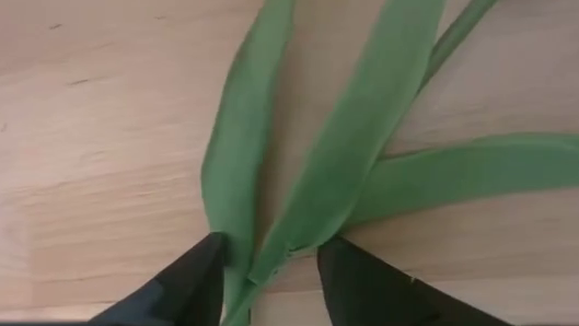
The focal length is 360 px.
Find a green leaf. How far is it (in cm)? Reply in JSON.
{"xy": [501, 164], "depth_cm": 8.4}
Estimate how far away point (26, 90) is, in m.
0.132
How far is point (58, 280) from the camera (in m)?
0.131
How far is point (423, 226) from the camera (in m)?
0.095
